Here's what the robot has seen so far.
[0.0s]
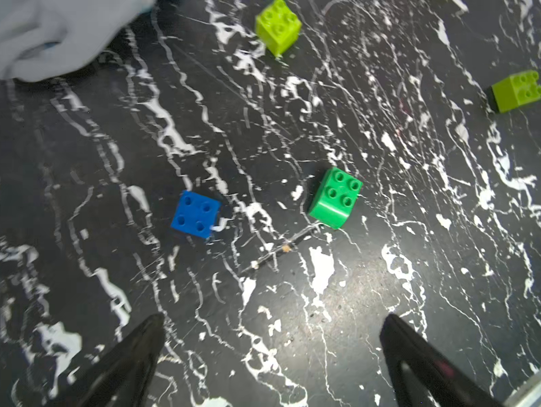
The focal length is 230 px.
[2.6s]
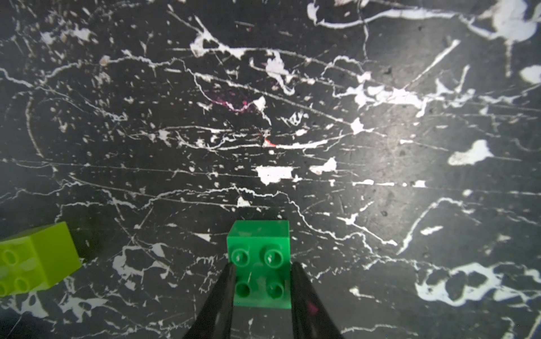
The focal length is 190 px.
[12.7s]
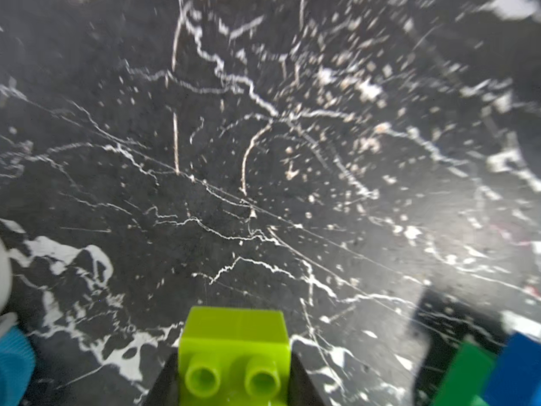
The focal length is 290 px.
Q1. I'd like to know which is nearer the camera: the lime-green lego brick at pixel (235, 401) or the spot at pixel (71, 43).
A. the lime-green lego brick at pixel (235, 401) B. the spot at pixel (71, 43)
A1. A

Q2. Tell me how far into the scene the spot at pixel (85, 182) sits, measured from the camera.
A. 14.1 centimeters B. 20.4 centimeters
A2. A

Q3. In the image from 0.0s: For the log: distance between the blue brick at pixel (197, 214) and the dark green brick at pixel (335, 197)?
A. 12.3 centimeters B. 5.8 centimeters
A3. A

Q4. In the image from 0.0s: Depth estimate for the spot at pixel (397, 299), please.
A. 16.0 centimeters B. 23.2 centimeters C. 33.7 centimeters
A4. B

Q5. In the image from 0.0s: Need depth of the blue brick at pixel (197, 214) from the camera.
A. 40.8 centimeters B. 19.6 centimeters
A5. B

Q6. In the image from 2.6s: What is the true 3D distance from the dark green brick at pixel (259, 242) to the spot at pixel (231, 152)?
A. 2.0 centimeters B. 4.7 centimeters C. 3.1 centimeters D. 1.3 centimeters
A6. B

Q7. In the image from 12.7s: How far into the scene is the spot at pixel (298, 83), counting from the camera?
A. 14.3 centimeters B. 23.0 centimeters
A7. A

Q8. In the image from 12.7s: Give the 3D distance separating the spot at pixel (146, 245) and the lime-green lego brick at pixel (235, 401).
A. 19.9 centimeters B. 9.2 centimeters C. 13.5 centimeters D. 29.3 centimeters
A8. B

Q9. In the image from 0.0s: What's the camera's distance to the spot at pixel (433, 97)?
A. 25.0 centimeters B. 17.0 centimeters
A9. A

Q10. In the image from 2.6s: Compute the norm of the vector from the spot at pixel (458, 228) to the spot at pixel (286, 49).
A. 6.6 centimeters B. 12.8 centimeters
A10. B

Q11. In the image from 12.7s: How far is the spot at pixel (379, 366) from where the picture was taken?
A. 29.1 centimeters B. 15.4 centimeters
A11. B

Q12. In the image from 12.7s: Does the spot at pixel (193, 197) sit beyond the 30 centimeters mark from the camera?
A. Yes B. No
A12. B

